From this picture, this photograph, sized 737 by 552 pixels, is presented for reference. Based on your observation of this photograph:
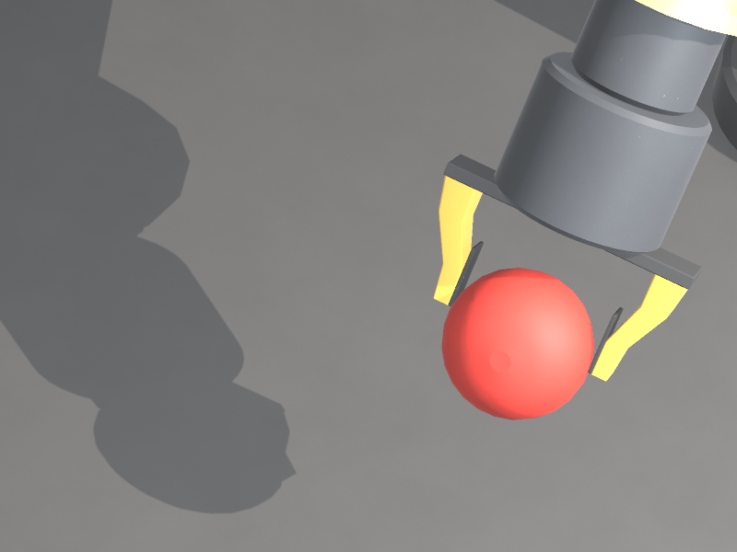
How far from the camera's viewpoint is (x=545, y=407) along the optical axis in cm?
113.3

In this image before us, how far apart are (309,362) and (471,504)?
11.6 cm

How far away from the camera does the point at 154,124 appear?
143.8cm

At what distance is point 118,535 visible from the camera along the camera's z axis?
125.4 centimetres

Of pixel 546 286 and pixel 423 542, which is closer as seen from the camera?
pixel 546 286

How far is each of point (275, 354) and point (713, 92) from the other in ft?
1.05

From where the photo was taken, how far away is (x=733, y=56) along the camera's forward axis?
1.48m

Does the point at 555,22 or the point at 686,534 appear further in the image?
the point at 555,22

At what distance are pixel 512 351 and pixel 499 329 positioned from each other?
11mm

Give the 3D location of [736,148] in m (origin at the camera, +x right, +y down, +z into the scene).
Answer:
(0.205, -0.071, 1.471)

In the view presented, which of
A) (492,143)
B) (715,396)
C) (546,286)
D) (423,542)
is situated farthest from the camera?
(492,143)

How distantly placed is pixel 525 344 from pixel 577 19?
457 mm

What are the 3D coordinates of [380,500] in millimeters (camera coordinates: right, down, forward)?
(6, 109, 1286)

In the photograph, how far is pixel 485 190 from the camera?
113.1 cm

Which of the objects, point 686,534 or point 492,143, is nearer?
point 686,534

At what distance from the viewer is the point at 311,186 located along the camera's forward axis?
142.1cm

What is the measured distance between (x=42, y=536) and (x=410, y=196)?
0.982 feet

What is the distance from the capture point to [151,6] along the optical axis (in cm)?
150.0

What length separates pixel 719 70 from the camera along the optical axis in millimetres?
1482

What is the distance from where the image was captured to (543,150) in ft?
3.59

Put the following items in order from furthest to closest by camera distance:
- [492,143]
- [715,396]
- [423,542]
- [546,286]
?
1. [492,143]
2. [715,396]
3. [423,542]
4. [546,286]

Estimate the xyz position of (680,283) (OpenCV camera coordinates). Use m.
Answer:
(0.132, 0.003, 1.115)

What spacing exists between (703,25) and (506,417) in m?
0.19
